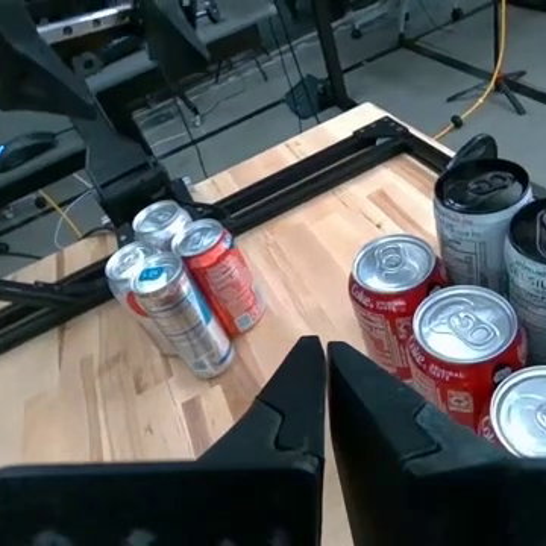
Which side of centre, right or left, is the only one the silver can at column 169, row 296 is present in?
Left.
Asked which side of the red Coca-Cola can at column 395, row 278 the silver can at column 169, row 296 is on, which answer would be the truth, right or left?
Left.
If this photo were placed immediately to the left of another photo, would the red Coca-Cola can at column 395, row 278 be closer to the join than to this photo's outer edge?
Yes.
